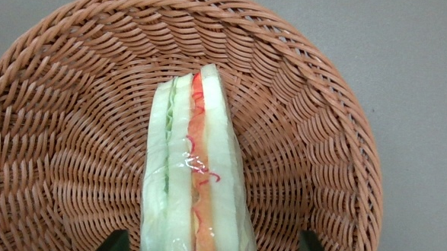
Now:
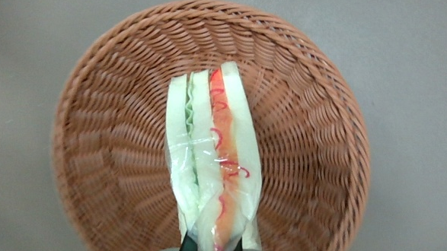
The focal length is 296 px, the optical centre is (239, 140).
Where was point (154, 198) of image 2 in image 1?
hidden
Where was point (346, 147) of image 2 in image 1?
[351, 165]
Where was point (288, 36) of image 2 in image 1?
[269, 27]
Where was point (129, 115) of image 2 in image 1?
[72, 138]
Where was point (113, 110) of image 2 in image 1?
[51, 133]
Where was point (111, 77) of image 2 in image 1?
[44, 90]
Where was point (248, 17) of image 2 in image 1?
[217, 4]
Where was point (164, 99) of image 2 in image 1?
[117, 115]
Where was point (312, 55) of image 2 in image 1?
[302, 51]
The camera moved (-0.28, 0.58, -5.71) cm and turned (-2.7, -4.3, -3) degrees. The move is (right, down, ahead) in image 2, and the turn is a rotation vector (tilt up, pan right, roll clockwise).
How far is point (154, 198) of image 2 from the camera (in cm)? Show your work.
Same point in image 1: hidden, so can't triangulate
Depth ≈ 31.8 cm
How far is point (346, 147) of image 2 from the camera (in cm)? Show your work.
Same point in image 1: (351, 165)
Lens distortion: small
Corrected for the turn = (351, 165) rotated by (2.7, 4.3, 3) degrees = (376, 158)
Disparity in x = 376 − 346 = 30 px
Pixels from centre = 376 − 239 = 137 px
Depth = (focal length × move right − pixels from centre × move ahead) / disparity = (296 × (-0.28) − 137 × (-5.71)) / 30 = (-82.88 − (-782.27)) / 30 = 699.39 / 30 = 23.3 cm
